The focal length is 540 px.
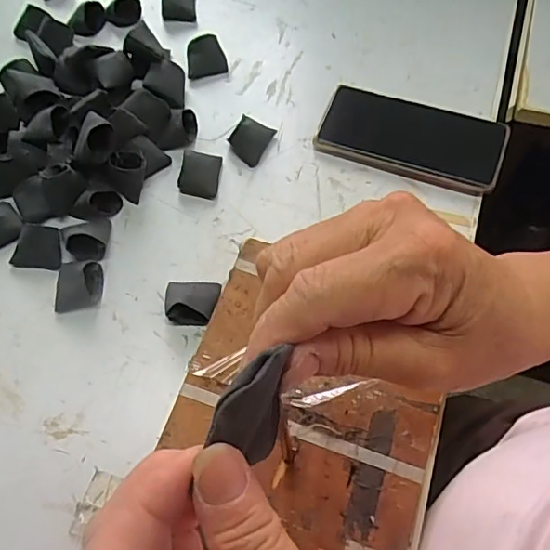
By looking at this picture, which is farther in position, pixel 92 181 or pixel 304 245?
pixel 92 181

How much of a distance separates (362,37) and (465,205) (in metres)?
0.223

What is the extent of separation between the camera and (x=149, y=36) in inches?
20.10

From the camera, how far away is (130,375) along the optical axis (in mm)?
411

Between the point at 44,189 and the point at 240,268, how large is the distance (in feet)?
0.612

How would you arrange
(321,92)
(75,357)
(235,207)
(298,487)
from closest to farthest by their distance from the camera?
1. (298,487)
2. (75,357)
3. (235,207)
4. (321,92)

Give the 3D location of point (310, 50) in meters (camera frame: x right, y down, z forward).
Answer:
(0.037, -0.232, 0.564)

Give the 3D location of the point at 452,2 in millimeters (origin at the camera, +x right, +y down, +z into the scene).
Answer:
(192, -294, 595)

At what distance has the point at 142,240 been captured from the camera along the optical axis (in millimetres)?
464

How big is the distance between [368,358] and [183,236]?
12.33 inches

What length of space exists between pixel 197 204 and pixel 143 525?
36.6 centimetres

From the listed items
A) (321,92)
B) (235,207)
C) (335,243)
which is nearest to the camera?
(335,243)

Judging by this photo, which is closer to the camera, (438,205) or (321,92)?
(438,205)

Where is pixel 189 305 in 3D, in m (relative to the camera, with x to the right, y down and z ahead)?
(-0.066, 0.023, 0.414)

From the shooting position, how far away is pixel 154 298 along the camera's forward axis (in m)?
0.438

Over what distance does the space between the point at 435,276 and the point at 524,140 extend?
460 millimetres

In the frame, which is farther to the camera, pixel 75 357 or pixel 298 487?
pixel 75 357

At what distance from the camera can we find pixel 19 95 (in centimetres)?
49.9

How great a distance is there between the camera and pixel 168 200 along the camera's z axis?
484mm

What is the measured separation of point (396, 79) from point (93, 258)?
1.092ft

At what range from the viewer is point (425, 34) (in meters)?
0.569

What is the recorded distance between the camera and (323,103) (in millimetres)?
525

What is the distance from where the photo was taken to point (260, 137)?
503 mm
